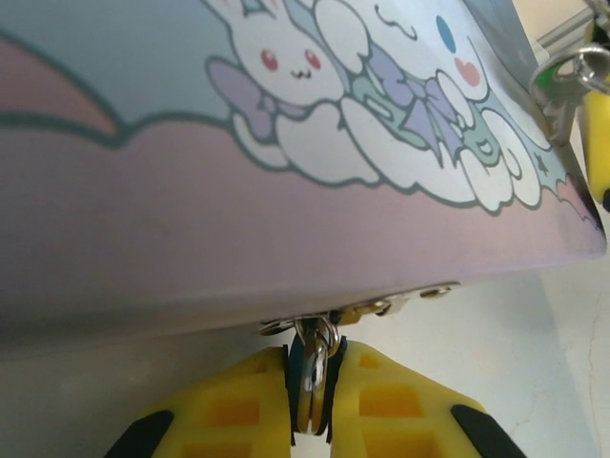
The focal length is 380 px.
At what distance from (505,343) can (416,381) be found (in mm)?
153

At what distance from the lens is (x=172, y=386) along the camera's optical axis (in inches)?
3.55

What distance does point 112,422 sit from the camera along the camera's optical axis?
3.16 inches

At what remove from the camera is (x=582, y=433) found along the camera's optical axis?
21.7 cm

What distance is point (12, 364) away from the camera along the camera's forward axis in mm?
73

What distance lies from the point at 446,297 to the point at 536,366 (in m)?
0.085

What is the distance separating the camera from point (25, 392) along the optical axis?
7.3 cm

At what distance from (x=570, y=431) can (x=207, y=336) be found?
223 mm

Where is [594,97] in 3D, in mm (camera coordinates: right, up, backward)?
(67, 30, -86)

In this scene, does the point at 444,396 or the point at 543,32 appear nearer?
the point at 444,396

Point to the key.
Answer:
[570, 74]

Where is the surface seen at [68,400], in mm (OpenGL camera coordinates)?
(-49, -36, -77)

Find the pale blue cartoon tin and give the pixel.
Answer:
[286, 191]

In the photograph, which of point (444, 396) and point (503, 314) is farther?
point (503, 314)

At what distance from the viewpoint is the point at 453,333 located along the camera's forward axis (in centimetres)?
16.9

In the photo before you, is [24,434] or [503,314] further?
[503,314]

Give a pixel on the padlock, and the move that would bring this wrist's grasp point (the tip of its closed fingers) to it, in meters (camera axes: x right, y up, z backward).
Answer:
(315, 377), offset (0.000, 0.006, 0.020)

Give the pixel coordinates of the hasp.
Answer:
(381, 307)

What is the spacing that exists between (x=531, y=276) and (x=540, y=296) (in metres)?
0.014

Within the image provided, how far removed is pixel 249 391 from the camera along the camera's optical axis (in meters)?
0.071

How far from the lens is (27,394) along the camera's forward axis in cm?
7.3
